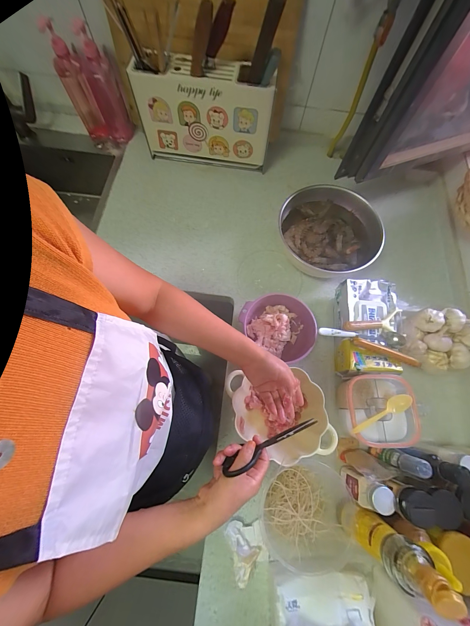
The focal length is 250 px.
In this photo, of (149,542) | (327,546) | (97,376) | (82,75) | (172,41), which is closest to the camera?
(97,376)

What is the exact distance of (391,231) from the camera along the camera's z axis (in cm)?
75.7

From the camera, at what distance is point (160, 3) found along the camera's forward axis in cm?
53.3

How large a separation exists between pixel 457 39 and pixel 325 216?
367 millimetres

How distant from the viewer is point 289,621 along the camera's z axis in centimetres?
40.1

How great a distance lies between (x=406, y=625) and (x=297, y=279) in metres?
0.679

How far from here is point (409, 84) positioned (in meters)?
0.450

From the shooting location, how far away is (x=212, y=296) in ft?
2.243

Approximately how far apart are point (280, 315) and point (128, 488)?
430 mm

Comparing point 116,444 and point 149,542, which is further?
point 149,542

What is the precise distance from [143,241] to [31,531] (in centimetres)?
64.3

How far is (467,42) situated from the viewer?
0.404m

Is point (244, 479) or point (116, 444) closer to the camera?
point (116, 444)

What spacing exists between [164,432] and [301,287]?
48.8 cm

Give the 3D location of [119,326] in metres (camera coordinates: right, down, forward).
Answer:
(-0.133, 0.016, 0.294)

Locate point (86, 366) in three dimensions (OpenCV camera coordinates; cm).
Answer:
(-14.8, 5.3, 25.2)

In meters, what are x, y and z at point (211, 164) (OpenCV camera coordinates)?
(-0.075, -0.474, 0.811)

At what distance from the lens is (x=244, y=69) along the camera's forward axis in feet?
1.983

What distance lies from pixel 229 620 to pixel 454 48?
1039 millimetres

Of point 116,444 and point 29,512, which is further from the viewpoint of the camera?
point 116,444

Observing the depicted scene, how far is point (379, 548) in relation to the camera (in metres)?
0.390

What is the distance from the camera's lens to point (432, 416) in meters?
0.591

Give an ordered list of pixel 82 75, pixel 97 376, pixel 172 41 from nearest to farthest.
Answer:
pixel 97 376 → pixel 172 41 → pixel 82 75
